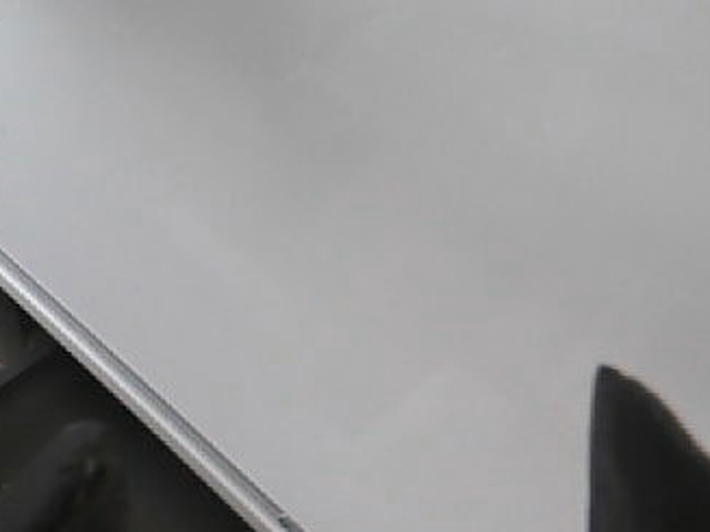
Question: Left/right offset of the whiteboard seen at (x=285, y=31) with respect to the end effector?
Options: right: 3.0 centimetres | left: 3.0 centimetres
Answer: left: 3.0 centimetres

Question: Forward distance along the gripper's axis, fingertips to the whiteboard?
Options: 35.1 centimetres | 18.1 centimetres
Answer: 35.1 centimetres

